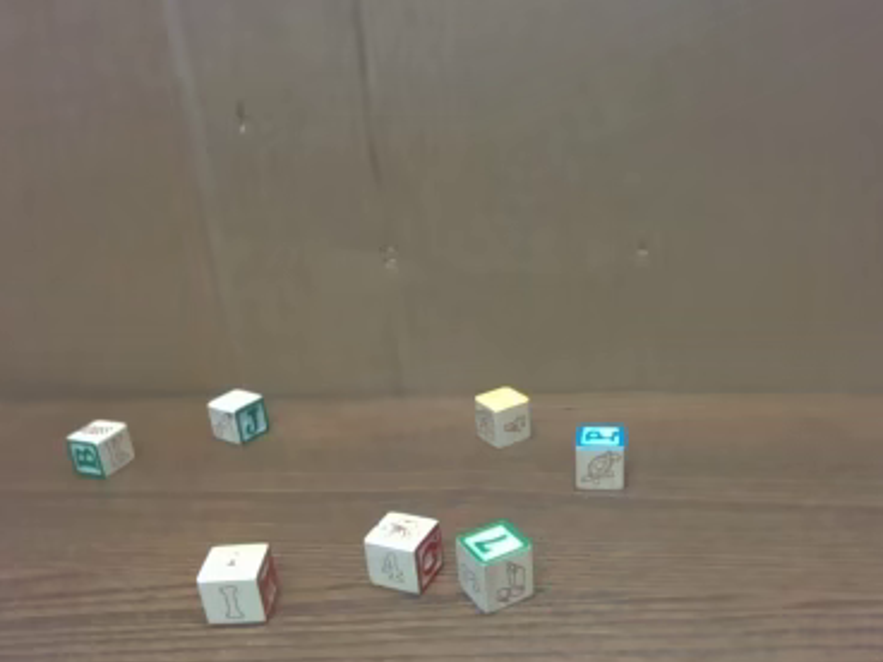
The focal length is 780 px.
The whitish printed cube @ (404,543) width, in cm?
4 cm
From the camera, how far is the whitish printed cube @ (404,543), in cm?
40 cm
